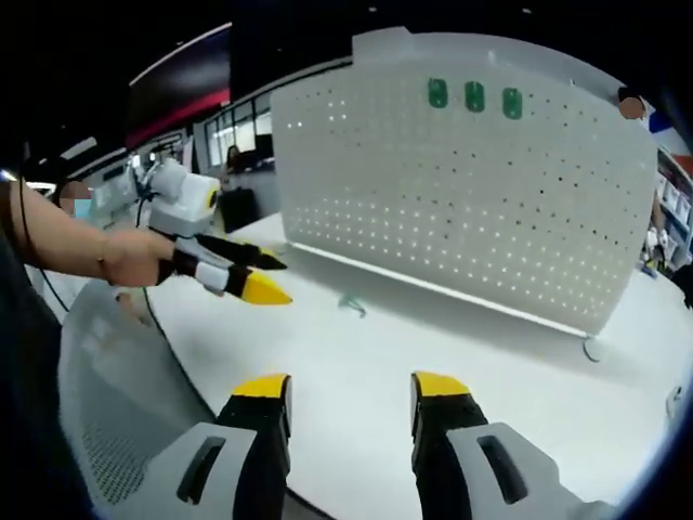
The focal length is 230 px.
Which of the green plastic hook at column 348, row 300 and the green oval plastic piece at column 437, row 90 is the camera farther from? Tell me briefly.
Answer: Looks like the green plastic hook.
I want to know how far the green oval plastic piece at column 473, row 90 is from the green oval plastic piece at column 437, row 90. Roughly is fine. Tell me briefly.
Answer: About 5 centimetres.
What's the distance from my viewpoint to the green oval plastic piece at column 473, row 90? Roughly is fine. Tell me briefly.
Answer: Around 20 centimetres.
